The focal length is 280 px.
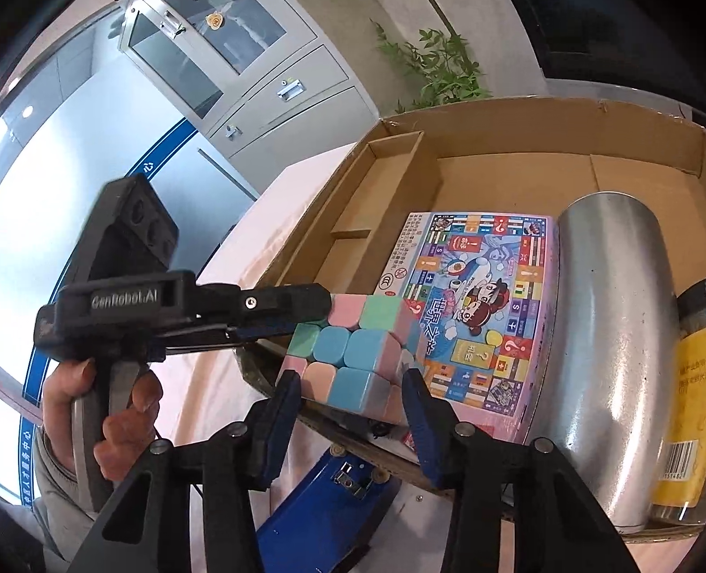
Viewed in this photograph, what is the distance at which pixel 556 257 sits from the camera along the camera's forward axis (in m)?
0.149

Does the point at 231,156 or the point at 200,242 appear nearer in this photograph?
the point at 231,156

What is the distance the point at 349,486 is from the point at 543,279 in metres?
0.183

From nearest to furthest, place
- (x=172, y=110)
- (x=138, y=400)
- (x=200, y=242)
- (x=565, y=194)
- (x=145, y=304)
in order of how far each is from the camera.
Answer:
(x=145, y=304), (x=138, y=400), (x=565, y=194), (x=172, y=110), (x=200, y=242)

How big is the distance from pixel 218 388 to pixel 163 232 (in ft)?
0.761

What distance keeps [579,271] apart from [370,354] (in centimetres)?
11.3

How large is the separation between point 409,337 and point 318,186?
1.450ft

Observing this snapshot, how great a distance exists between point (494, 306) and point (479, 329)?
0.062 feet

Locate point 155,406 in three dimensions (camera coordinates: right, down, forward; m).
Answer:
(-0.123, 0.073, 0.129)

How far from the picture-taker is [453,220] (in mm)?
215

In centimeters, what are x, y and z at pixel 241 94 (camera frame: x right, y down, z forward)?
(-38.1, -67.7, 73.8)

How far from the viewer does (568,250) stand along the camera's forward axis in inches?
4.68

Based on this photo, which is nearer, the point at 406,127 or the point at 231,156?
the point at 406,127

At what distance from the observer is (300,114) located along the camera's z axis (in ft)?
2.428

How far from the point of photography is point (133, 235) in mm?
125

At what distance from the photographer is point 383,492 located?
0.441ft

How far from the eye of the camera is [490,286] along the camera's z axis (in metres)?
0.167

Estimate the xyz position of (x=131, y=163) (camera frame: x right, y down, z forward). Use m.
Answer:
(-1.080, -0.628, 0.938)

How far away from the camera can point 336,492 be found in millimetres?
144

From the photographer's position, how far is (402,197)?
24.1cm

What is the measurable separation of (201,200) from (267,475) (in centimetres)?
155.0

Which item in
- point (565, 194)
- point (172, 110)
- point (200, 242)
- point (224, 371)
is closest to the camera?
point (565, 194)
